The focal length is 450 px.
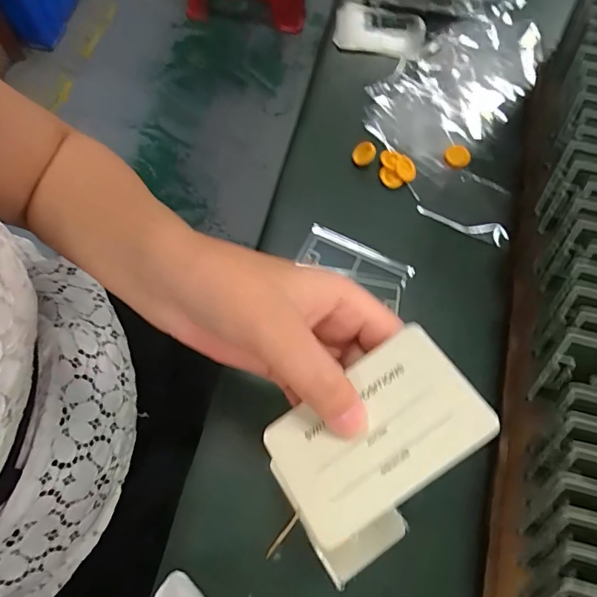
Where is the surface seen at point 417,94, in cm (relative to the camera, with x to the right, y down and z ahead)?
(11.4, -19.6, 43.1)

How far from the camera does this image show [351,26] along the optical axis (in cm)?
45.8

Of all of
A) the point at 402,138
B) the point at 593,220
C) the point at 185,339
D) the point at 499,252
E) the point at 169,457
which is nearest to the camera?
the point at 185,339

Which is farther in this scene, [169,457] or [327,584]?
[169,457]

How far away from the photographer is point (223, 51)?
1.455 metres

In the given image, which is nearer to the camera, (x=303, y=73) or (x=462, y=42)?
(x=462, y=42)

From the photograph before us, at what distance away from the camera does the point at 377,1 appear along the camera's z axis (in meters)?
0.459

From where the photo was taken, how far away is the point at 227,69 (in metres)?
1.439

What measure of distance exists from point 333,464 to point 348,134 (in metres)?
0.315

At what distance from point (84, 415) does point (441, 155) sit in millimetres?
380

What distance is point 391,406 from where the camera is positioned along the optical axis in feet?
0.617

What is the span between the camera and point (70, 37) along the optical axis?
1.475 metres

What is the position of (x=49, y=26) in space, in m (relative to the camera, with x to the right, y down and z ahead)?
(-0.789, -0.864, 1.426)

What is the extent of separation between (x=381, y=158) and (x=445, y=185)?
0.198 ft

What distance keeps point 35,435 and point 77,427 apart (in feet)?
0.106

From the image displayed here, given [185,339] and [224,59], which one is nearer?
[185,339]

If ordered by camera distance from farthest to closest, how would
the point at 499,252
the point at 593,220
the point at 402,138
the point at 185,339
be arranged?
the point at 402,138 > the point at 499,252 > the point at 593,220 > the point at 185,339

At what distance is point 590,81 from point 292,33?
1447 millimetres

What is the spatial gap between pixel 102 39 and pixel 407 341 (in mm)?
1721

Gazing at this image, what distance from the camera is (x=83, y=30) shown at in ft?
4.850

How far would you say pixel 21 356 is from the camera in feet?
0.860

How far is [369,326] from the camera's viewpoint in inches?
8.33

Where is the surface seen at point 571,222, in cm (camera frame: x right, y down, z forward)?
(16.1, -4.5, 26.4)
